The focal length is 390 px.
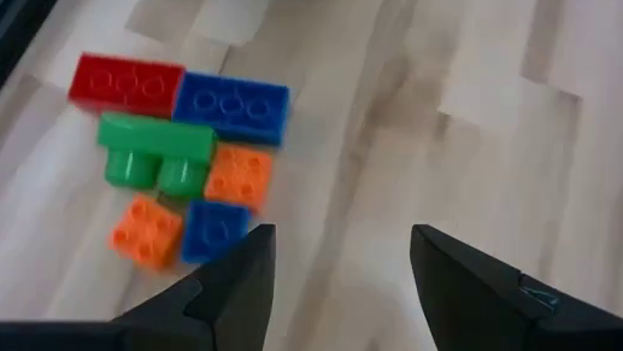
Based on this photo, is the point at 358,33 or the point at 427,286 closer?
the point at 427,286

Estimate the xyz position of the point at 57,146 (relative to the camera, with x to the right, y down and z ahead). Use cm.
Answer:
(-15.9, -1.8, 24.1)

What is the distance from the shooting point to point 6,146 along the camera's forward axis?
240 millimetres

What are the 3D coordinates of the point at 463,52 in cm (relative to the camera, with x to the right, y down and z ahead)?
(10.3, -8.4, 26.3)

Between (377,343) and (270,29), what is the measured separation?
0.209m

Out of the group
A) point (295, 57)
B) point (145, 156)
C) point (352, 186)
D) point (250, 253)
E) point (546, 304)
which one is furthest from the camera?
point (295, 57)

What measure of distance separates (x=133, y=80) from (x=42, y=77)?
74mm

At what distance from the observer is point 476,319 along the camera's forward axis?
0.238ft

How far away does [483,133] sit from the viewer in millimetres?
249

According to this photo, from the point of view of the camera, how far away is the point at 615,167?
0.245 metres

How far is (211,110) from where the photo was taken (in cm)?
22.8

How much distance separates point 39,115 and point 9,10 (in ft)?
0.230

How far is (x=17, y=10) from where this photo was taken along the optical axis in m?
0.245

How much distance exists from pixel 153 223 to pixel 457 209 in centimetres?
17.5

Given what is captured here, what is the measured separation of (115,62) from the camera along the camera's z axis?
0.232 metres

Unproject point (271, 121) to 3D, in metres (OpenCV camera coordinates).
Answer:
(-0.023, -0.032, 0.227)

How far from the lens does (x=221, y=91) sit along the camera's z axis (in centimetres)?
23.0

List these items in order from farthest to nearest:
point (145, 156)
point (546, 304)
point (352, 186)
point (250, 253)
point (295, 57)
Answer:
point (295, 57) > point (352, 186) > point (145, 156) > point (250, 253) > point (546, 304)

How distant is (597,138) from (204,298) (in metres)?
0.277

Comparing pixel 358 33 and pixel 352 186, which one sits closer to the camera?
pixel 352 186

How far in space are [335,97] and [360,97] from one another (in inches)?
0.65

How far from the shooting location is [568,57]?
264 millimetres

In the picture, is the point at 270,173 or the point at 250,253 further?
the point at 270,173
